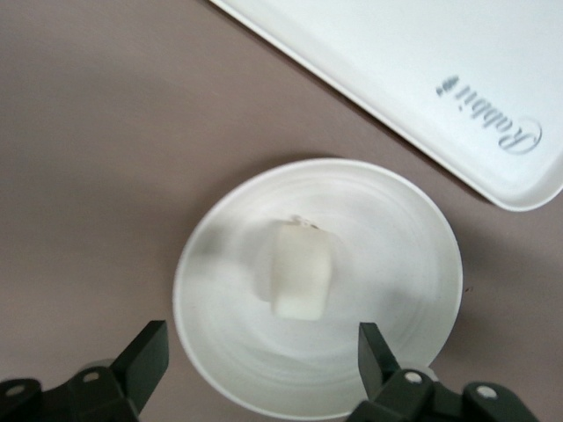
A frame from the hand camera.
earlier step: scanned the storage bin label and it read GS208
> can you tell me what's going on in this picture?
a round white plate with a small whitish block on it sits on a plain brownish-grey surface. part of a white tray with dark lettering shows at the top right. two black gripper fingers reach in from the bottom edge.
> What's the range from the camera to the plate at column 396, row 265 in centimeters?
26 cm
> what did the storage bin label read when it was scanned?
GS208
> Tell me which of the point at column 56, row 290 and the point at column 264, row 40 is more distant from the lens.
The point at column 56, row 290
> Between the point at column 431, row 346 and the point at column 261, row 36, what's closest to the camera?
The point at column 261, row 36
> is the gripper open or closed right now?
it's open, with a wide gap between the fingers.
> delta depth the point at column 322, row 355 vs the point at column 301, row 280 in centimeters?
4 cm
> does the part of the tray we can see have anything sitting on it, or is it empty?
empty, just printed lettering
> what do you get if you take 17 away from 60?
60 minus 17 is 43.
